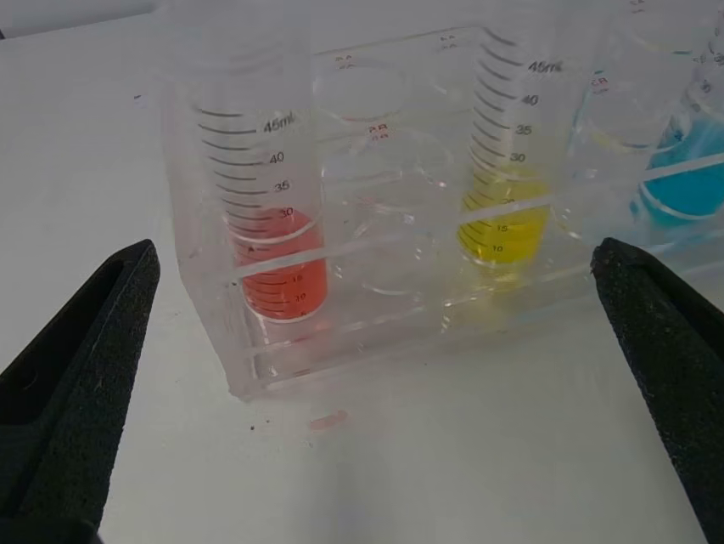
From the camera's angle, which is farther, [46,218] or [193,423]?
[46,218]

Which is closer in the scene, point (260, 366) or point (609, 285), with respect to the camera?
point (609, 285)

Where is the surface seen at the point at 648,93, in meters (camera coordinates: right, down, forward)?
(0.149, -0.093, 0.293)

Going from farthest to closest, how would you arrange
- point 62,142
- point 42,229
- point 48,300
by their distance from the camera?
point 62,142
point 42,229
point 48,300

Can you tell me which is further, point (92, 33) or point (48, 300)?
point (92, 33)

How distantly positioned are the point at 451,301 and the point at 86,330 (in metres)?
0.15

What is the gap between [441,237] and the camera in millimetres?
236

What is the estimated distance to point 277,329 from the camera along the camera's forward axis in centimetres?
21.0

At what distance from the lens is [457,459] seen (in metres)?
0.19

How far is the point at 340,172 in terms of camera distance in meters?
0.26

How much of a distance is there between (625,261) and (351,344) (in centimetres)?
11.4

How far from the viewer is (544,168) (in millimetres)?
157

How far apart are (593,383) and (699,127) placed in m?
0.09

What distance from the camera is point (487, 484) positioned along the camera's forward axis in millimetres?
181

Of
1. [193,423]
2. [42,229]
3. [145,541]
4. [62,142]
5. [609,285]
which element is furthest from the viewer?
[62,142]

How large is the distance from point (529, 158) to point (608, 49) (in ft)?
0.68

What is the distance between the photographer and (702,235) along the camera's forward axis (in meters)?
0.24

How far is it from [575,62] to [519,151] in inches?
1.05

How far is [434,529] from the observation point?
0.568 feet

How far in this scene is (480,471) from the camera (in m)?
0.18

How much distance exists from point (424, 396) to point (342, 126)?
146mm

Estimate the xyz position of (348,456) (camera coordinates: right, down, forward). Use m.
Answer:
(-0.005, 0.063, 0.185)

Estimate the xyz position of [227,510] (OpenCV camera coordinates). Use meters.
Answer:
(-0.044, 0.077, 0.174)
